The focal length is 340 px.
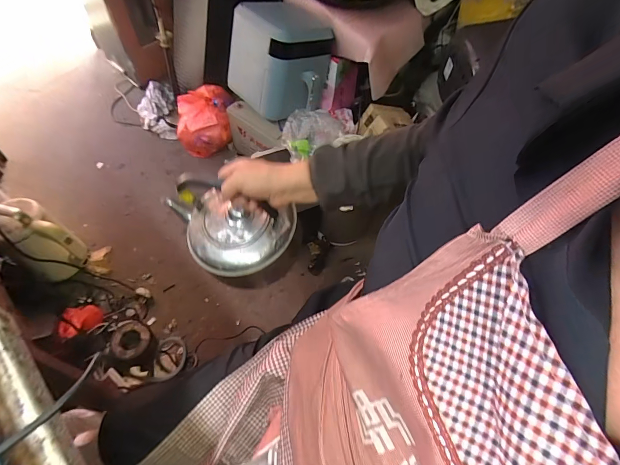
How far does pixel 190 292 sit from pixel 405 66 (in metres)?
1.137

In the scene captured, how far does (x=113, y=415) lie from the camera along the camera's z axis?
52.1 cm

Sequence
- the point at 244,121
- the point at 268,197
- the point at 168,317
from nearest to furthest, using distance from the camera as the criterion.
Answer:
1. the point at 268,197
2. the point at 168,317
3. the point at 244,121

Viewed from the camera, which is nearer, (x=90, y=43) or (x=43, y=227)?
(x=43, y=227)

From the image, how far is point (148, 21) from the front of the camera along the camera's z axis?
1615 millimetres

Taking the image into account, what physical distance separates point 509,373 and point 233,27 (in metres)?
1.391

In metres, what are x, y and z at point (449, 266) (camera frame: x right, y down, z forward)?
(0.083, 0.020, 0.206)

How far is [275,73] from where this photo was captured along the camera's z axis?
3.950 feet

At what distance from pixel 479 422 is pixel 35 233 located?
1.198m

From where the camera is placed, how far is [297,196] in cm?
55.2

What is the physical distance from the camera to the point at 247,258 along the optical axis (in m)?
0.667

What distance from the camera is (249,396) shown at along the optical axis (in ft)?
1.532

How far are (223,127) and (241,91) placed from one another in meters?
0.240

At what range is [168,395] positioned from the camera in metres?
0.535

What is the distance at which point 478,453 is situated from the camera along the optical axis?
18.7 cm

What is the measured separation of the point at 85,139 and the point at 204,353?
116.8 centimetres

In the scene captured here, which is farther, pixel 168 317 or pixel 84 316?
pixel 168 317

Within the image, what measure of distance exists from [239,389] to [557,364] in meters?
0.463

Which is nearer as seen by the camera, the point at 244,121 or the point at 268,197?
the point at 268,197

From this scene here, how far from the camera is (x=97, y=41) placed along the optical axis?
69.80 inches

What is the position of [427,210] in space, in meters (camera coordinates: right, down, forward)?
(0.093, -0.017, 0.273)

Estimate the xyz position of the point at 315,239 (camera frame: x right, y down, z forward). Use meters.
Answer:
(0.019, 0.027, 1.295)

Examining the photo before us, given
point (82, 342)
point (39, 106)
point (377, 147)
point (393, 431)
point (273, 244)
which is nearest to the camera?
point (393, 431)
